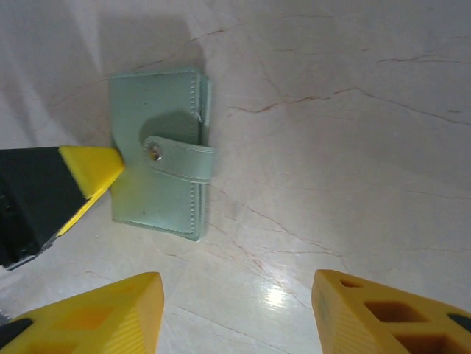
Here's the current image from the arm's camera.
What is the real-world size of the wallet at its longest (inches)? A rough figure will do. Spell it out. four inches
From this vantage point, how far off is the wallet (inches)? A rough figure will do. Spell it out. seven inches
